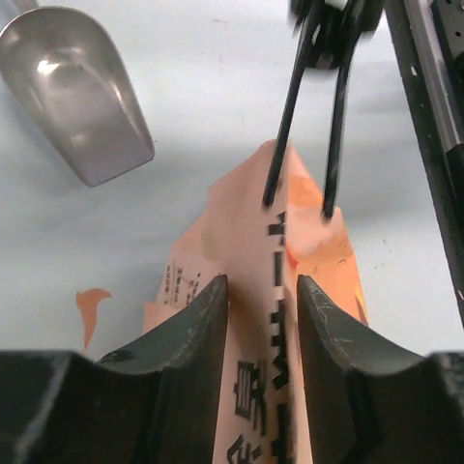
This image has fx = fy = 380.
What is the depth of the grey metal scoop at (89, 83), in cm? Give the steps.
True size ≈ 7.8 cm
Opposite edges: (34, 121), (122, 62)
Size in the image = √((122 − 34)² + (121 − 62)²) = 106 px
Distance = focal length × true size ÷ size in the image = 380 × 7.8 ÷ 106 = 28.0 cm
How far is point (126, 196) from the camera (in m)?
0.29
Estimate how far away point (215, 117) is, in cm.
32.3
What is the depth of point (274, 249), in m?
0.13
